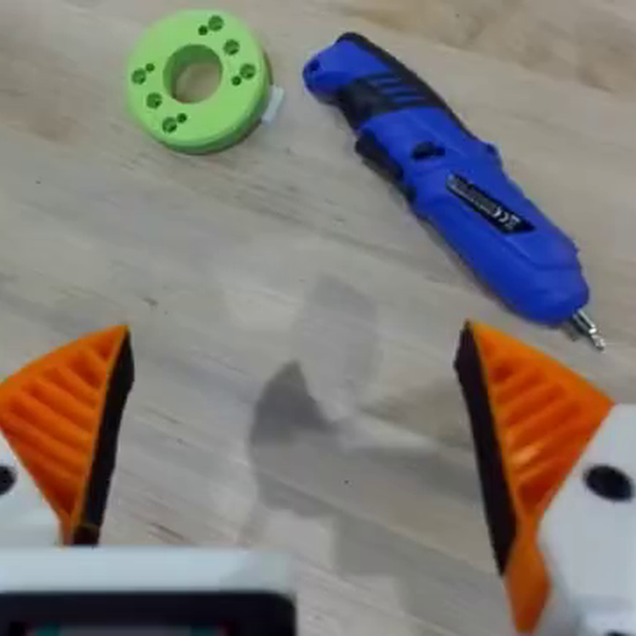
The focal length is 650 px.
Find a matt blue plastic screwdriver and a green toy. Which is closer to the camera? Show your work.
Matt blue plastic screwdriver: pixel (439, 161), depth: about 34.3 cm
Green toy: pixel (195, 36), depth: about 39.8 cm
Depths: 34.3 < 39.8
Closer to the camera: matt blue plastic screwdriver
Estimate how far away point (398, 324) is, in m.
0.38
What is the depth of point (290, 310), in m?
0.39
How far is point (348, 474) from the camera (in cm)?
37.7
